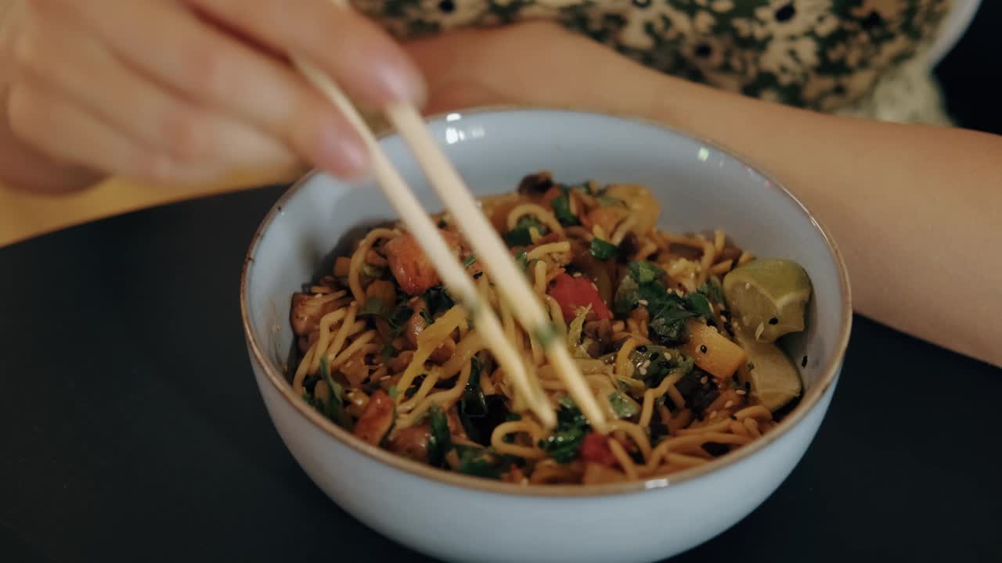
Which one is closer to the lens, the red tomato piece at (578, 296) or the wooden chopstick at (437, 249), in this image?
The wooden chopstick.
Would you say the diced carrot at (712, 351) is wider than 3 centimetres? (yes/no)
No.
Of the diced carrot at (712, 351) and the bowl rim at (555, 491), which has the smaller depth?
The bowl rim.
